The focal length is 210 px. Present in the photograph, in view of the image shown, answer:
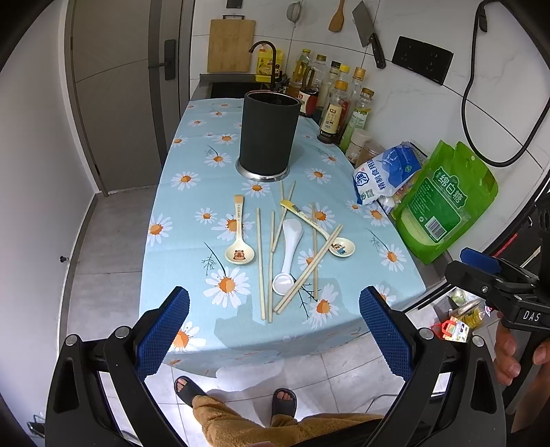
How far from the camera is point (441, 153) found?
287 mm

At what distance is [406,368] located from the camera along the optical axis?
57 mm

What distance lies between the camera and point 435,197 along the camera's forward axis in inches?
12.15

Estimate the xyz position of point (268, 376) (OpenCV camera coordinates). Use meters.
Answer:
(-0.039, 0.744, 0.895)

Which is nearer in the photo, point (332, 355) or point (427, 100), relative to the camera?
point (427, 100)

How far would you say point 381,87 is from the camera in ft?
1.409

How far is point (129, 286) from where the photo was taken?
1.043 meters

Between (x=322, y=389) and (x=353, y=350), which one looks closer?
(x=322, y=389)

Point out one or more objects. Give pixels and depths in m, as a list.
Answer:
- black utensil holder [267,134]: 0.352 m
- bear-print spoon [238,237]: 0.320 m
- yellow handle [305,219]: 0.358 m
- blue-white salt bag [384,175]: 0.419 m
- daisy tablecloth [193,248]: 0.303 m
- white spoon [287,254]: 0.308 m

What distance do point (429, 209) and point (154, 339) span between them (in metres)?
0.430

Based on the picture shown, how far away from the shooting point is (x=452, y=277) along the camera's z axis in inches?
4.65

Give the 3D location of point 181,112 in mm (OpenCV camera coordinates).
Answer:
(-634, -783, 1165)

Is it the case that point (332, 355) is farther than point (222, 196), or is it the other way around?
point (332, 355)

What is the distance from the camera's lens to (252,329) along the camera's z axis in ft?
0.797

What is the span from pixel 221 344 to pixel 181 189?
0.952 feet

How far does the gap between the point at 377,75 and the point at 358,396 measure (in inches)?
56.46

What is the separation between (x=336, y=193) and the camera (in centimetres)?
43.9

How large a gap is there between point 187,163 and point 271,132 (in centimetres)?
21.2
